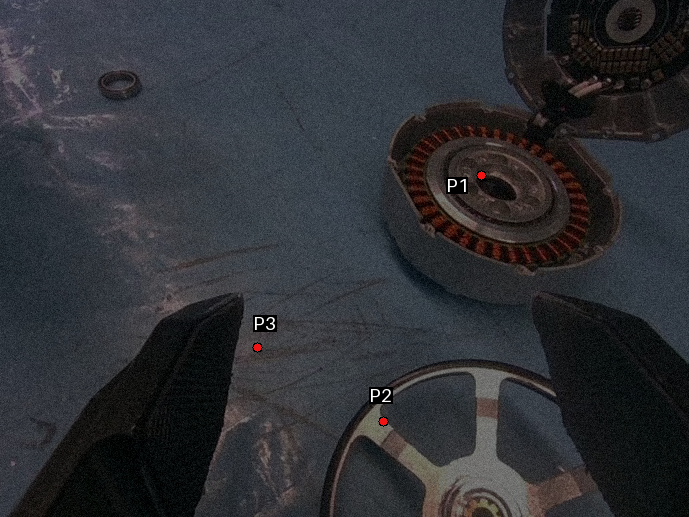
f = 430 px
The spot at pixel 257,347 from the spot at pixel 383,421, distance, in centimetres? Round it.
5 cm
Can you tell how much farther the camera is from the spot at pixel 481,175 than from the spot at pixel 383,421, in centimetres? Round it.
5 cm
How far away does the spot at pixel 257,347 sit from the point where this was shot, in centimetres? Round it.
16 cm
